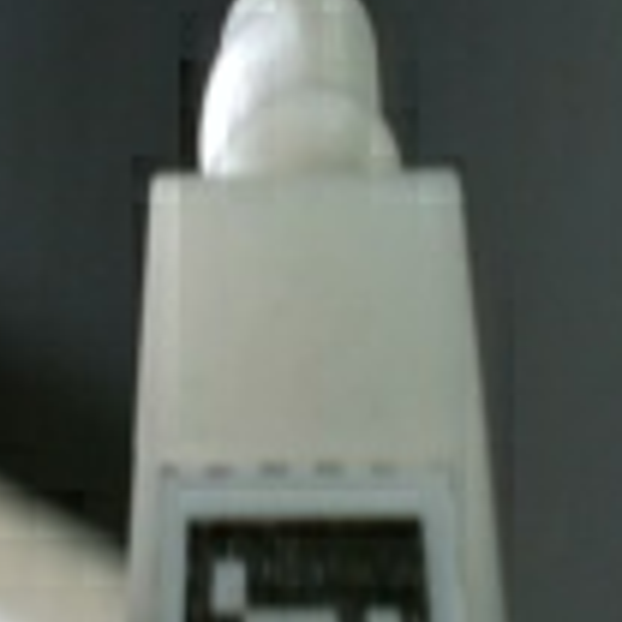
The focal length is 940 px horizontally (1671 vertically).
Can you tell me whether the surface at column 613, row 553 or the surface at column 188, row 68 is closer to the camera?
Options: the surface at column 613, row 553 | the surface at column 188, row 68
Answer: the surface at column 188, row 68
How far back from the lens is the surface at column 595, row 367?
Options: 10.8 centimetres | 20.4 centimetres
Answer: 20.4 centimetres
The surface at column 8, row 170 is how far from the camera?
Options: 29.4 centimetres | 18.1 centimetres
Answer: 18.1 centimetres
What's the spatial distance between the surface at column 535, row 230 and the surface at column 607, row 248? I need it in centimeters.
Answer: 1.5 centimetres
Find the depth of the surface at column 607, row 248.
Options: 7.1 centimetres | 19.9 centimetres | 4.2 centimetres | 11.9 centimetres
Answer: 19.9 centimetres
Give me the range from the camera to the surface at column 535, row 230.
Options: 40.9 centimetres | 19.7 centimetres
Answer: 19.7 centimetres
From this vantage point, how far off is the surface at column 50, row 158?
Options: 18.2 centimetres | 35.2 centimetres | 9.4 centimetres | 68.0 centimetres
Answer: 18.2 centimetres
